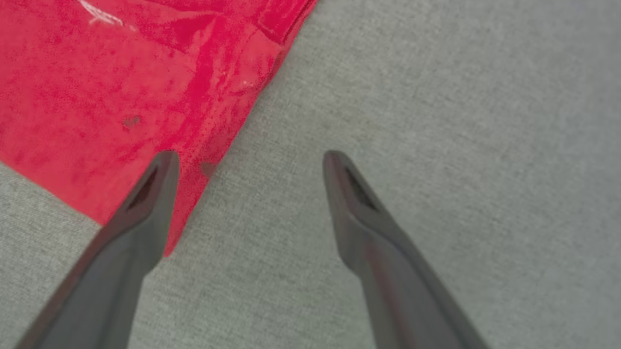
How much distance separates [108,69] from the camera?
138 millimetres

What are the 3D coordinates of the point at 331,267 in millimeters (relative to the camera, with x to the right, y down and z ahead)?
(9, 42, 175)

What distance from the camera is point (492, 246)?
7.59 inches

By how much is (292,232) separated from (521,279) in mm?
117

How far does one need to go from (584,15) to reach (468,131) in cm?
8.5

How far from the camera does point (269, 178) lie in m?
0.162

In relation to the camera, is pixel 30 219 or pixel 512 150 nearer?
pixel 30 219

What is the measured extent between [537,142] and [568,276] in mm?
71

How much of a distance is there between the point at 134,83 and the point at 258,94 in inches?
2.08

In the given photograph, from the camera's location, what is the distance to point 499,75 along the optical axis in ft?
0.597

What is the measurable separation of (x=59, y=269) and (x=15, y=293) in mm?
25

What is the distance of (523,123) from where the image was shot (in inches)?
7.40

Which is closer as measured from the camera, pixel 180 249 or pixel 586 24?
pixel 180 249

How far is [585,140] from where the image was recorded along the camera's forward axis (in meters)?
0.198

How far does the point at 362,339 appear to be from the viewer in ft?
0.607

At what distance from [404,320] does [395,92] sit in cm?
12.1

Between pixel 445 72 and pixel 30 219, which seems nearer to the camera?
pixel 30 219

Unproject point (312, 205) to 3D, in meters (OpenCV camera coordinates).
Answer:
(0.000, 0.013, 0.168)

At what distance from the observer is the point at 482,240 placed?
0.191 meters

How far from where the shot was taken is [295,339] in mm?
178

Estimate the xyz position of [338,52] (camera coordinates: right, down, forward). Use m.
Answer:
(0.012, -0.054, 0.161)
